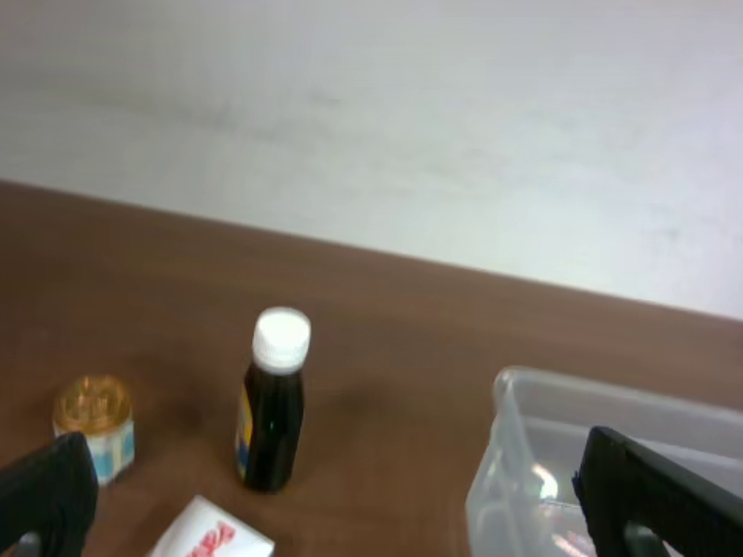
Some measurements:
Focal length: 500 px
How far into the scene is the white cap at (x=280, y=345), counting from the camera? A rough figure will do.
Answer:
Approximately 0.26 meters
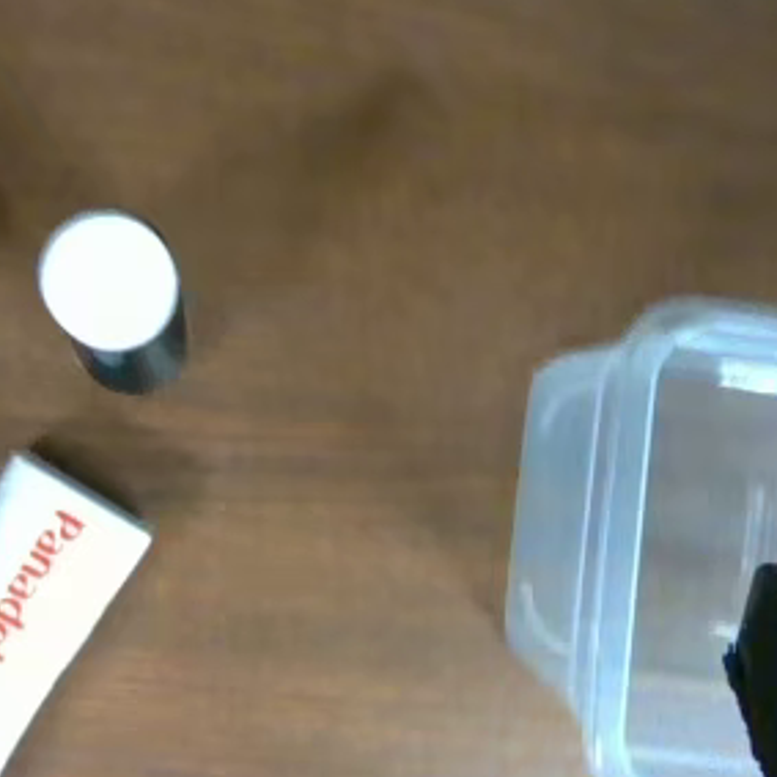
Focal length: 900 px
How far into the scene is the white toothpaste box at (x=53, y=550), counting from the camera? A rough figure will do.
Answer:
Approximately 0.27 meters
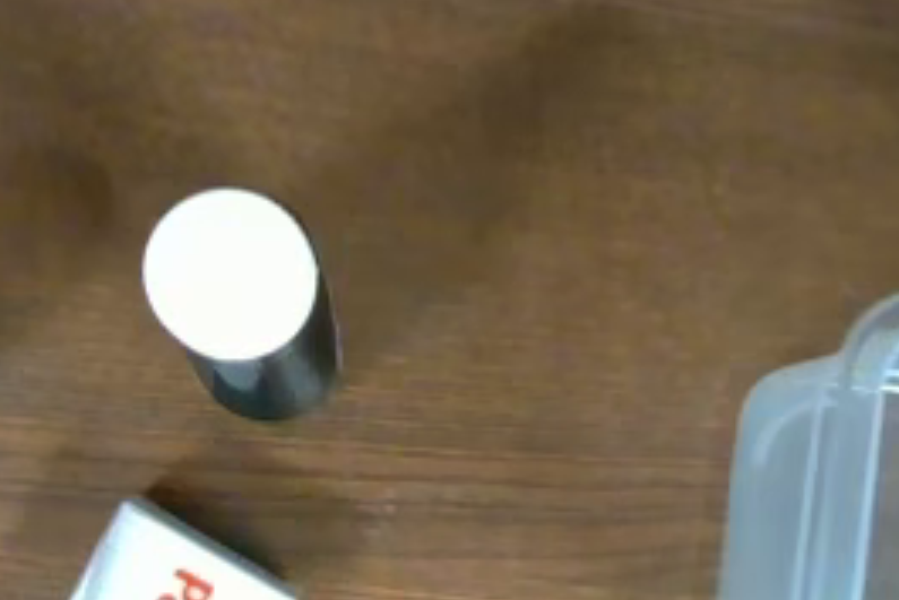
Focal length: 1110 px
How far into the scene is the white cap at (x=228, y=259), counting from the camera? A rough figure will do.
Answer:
Approximately 0.20 meters
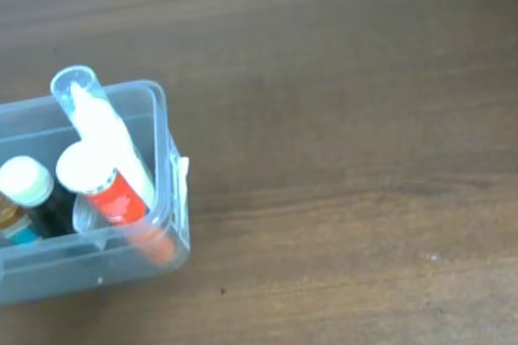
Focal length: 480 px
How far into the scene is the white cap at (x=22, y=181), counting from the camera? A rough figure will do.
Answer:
Approximately 0.31 meters
